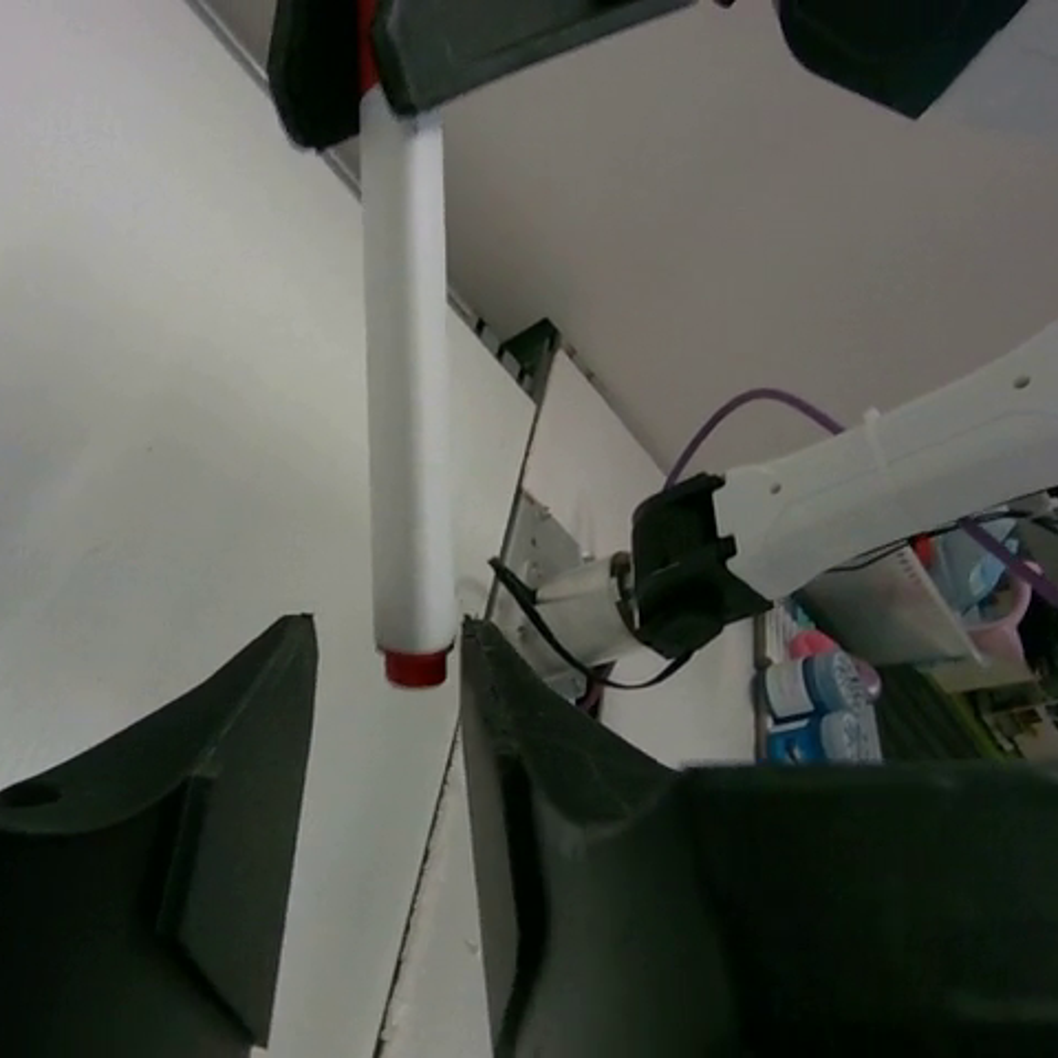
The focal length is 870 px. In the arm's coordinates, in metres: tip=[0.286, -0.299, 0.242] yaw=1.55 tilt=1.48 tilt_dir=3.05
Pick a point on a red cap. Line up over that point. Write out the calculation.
Red cap: pixel (406, 671)
Going straight down, the gripper lands at: (379, 637)
Offset right in the picture: about -0.004 m
Offset up in the picture: about -0.011 m
Picture right, in the arm's axes = (cos(yaw), sin(yaw)) = (cos(1.55), sin(1.55)) = (0.021, 1.000)
Picture up, in the arm's axes = (-sin(yaw), cos(yaw)) = (-1.000, 0.021)
Move = offset right * picture right + offset up * picture up = -0.004 * (0.021, 1.000) + (-0.011) * (-1.000, 0.021) = (0.011, -0.004) m
Target = tip + move = (0.286, -0.299) + (0.011, -0.004) = (0.297, -0.303) m
Length of the move = sqrt(0.011^2 + (-0.004)^2) = 0.012 m
Lined up before the move (within 0.02 m)? 0.012 < 0.02, so yes
